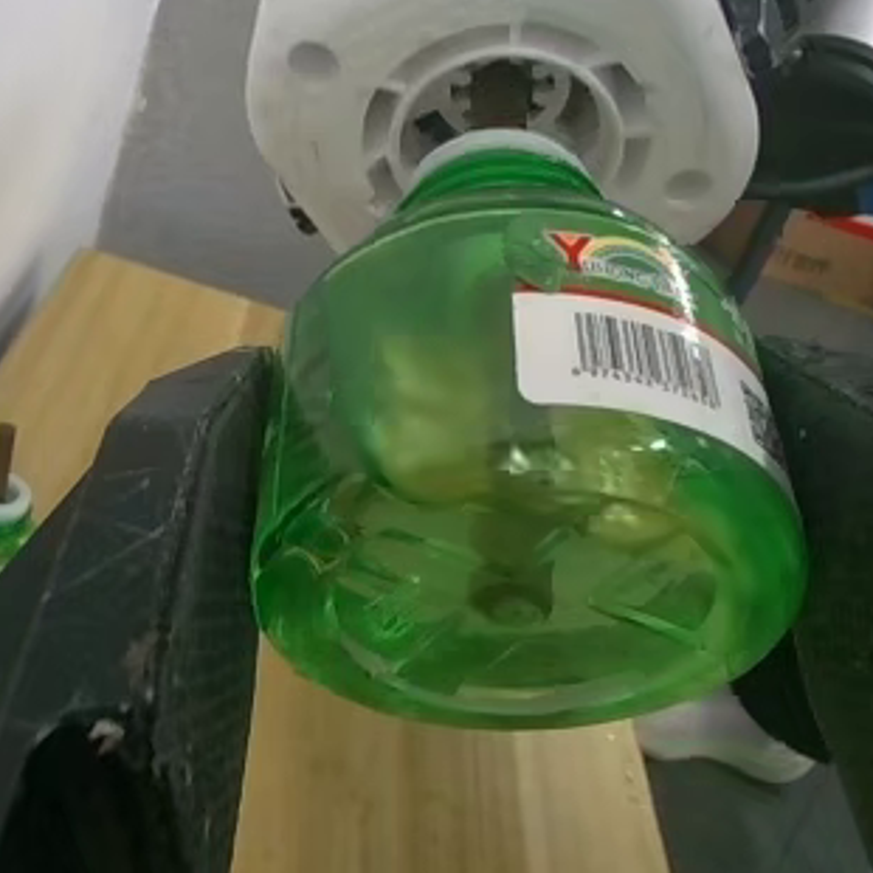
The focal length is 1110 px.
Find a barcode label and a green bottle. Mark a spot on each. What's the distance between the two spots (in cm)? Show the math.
Barcode label: pixel (584, 353), depth ~ 7.7 cm
Green bottle: pixel (528, 522), depth ~ 7.4 cm
Gap across the image ~ 1.2 cm
Depth gap = 7.7 - 7.4 = 0.3 cm
Distance = sqrt(gap across the image**2 + depth gap**2) = sqrt(1.2**2 + 0.3**2) = 1.2 cm
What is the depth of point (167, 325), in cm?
58.6
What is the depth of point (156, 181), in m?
0.772
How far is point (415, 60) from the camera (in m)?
0.119
